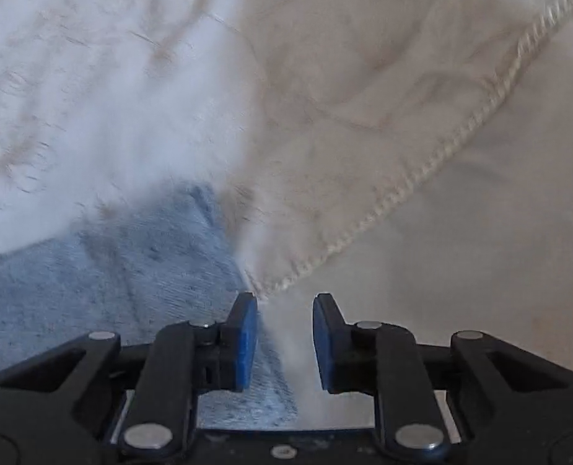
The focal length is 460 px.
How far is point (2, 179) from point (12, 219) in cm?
3.6

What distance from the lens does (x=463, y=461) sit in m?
0.053

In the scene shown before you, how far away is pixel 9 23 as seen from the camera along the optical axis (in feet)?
1.192

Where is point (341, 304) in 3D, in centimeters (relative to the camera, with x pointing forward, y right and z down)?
(20.6, 2.5, 3.3)

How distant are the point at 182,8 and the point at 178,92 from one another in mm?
84

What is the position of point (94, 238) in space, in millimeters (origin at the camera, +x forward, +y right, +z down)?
(253, -111, 5)

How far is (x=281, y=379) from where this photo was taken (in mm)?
203

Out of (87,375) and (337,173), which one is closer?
(87,375)

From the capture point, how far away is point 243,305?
0.407ft

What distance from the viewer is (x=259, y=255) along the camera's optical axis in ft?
0.753

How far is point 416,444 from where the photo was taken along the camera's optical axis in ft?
0.185

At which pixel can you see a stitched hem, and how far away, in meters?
(460, 131), 0.181 meters

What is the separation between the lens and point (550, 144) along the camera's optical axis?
0.475 ft

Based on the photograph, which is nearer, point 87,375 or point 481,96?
point 87,375

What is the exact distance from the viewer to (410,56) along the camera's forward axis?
212mm

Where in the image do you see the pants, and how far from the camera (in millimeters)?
[57, 305], 239 millimeters

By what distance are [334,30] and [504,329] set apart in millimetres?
188

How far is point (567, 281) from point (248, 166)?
0.175 metres

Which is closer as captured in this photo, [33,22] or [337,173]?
[337,173]
